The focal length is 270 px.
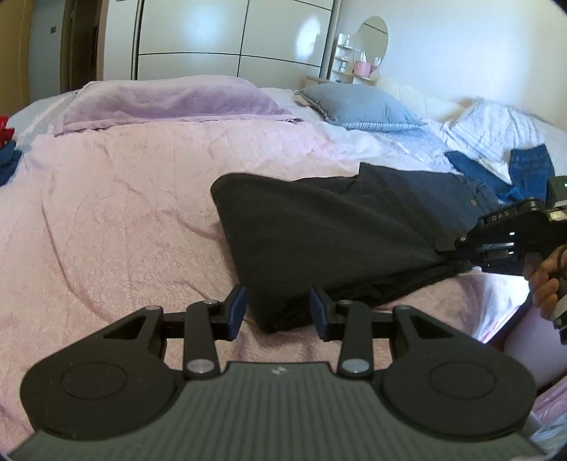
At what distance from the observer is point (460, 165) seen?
780 millimetres

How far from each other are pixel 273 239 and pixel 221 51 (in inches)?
83.28

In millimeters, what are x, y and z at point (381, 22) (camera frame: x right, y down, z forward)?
(792, -1561, 1477)

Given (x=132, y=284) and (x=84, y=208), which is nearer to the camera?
(x=132, y=284)

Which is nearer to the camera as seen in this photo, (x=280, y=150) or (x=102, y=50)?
(x=280, y=150)

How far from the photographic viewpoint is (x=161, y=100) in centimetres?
62.8

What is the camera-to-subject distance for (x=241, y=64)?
6.172 ft

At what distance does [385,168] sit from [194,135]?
426 mm

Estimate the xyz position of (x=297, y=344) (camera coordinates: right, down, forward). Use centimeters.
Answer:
(1.4, 8.9, 18.2)

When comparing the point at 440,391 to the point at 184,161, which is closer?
the point at 440,391

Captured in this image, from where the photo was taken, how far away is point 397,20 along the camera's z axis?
4.400ft

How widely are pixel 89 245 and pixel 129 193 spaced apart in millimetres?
116

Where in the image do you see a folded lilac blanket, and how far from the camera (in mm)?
[170, 103], 641 mm

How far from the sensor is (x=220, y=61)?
1808 mm

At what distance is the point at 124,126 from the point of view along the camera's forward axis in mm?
564

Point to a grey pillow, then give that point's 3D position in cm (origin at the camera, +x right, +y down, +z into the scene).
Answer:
(358,106), at (29.5, -43.5, 87.6)

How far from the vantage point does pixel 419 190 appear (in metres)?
0.409

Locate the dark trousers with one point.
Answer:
(330, 234)

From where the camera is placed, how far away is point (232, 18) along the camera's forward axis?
158.8 cm

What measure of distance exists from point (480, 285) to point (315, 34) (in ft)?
7.833
